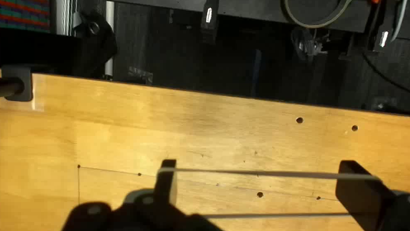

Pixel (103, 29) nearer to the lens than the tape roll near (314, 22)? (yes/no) no
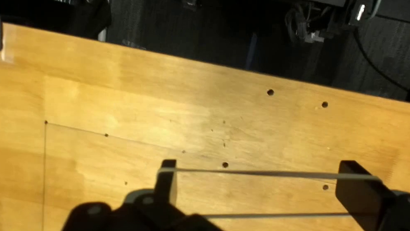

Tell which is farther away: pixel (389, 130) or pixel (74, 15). Pixel (74, 15) is deeper.
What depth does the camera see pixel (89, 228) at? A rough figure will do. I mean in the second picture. Estimated at 95 mm.
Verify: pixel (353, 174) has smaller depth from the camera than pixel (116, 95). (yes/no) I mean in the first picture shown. yes
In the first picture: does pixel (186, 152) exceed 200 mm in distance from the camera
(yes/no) yes
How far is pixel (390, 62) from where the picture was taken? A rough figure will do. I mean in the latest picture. It's 1268 mm away.
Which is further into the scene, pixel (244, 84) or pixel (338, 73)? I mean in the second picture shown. My answer is pixel (338, 73).
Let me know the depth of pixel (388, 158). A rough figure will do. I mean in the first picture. The camera is 452 mm from pixel (388, 158).
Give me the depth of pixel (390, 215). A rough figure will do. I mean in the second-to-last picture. 98 mm, roughly.
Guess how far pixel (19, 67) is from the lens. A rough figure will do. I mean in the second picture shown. About 474 mm from the camera.
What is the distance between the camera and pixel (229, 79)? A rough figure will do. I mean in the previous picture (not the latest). 1337 mm, roughly.
